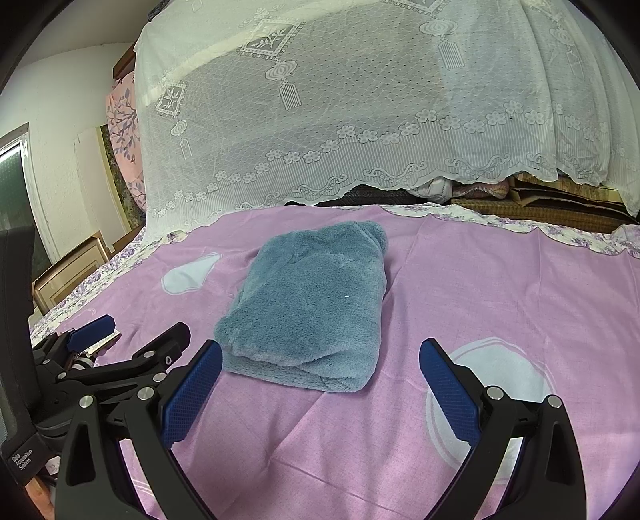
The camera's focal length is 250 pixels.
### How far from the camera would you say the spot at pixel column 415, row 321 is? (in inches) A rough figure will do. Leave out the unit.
11

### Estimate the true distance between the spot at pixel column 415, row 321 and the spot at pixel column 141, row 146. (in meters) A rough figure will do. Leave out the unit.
1.18

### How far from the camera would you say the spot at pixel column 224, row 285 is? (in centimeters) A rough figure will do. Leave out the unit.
43

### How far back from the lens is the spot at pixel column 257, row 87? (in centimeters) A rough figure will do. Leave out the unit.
56

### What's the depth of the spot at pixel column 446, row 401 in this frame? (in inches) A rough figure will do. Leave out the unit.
3

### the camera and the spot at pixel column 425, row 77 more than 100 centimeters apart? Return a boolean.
false

